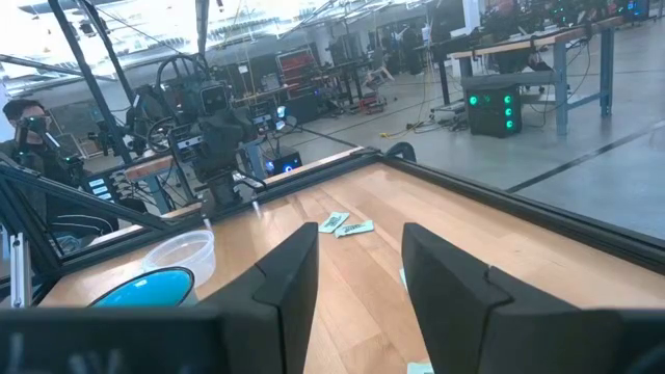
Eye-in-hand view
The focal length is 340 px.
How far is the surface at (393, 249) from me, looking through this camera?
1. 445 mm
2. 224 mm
1
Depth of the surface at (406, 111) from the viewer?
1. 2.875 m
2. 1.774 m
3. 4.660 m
3
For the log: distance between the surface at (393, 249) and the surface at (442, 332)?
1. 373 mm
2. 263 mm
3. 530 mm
1
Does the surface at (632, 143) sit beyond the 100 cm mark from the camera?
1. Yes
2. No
1
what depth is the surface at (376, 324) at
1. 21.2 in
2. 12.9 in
2
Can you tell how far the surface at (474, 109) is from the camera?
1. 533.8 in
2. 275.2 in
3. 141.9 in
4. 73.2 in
3
